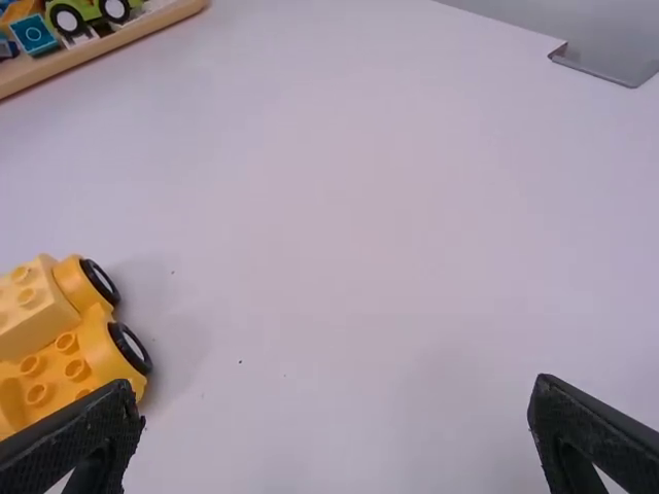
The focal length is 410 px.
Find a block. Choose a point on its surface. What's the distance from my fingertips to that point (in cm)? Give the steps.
Where the fingertips would meet: pixel (333, 399), depth ≈ 9.5 cm
Block: pixel (37, 313), depth ≈ 16.6 cm
Ahead = object depth - fingertip depth = 16.6 - 9.5 = 7.1 cm
Right of the fingertips ≈ -12.2 cm
Down from the fingertips ≈ -0.9 cm
Straight-line distance = √(ahead² + right² + down²) = √(7.1² + (-12.2)² + (-0.9)²) = 14.1 cm
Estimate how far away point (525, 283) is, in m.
0.183
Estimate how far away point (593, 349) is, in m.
0.161
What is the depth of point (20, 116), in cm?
35.4
